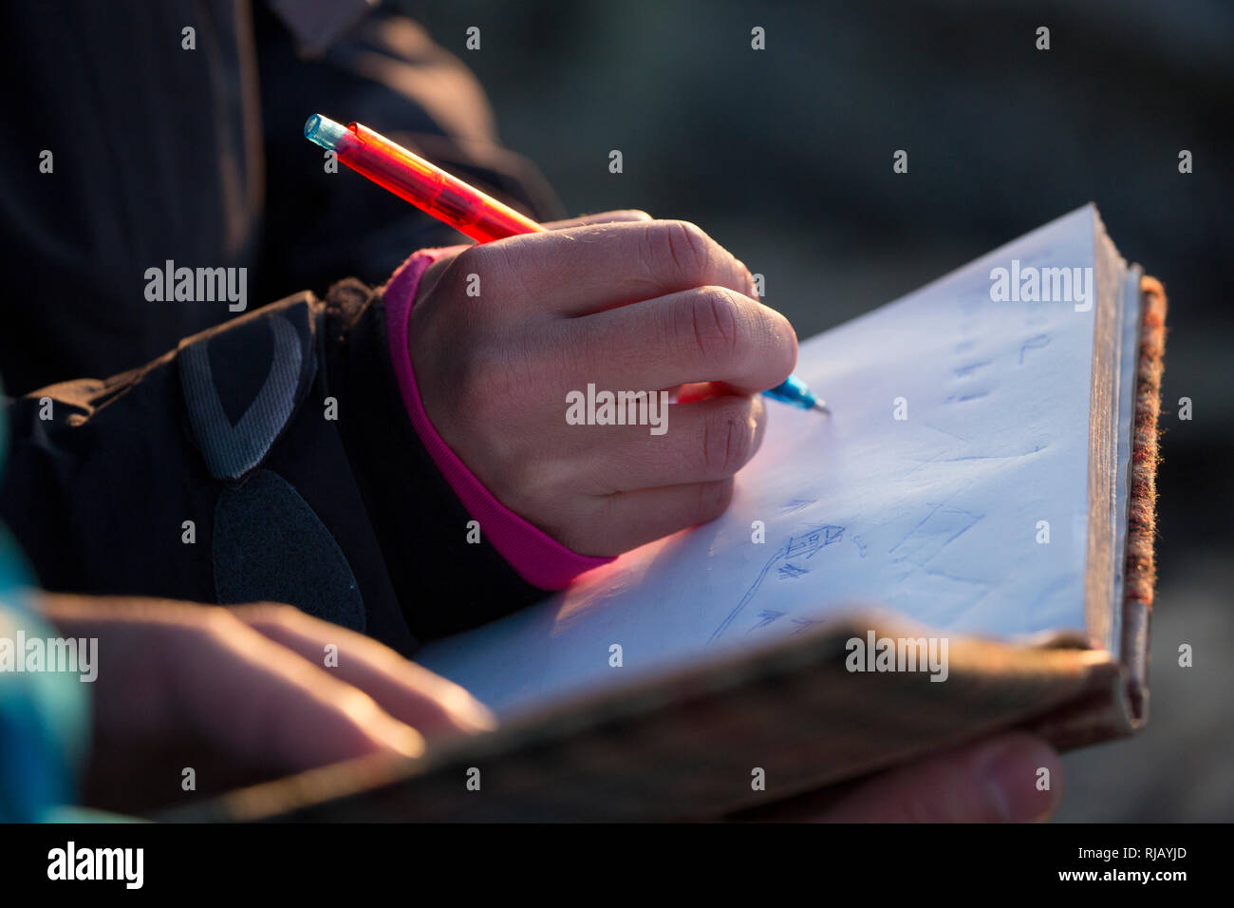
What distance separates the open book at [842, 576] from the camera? 0.306 m
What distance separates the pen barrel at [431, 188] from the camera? 0.350 m
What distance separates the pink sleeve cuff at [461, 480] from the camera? 0.339 m
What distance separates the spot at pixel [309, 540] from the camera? 0.330 m
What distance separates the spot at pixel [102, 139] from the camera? 0.427 m
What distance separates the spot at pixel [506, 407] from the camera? 0.332 m
